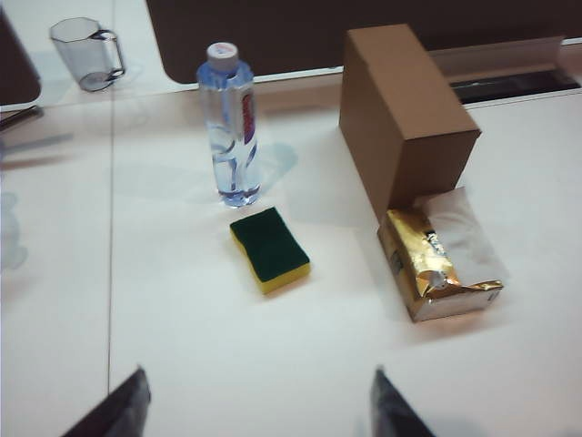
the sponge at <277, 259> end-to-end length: 11 centimeters
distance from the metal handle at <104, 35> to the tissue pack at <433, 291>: 66 centimeters
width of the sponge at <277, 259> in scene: 7 centimeters
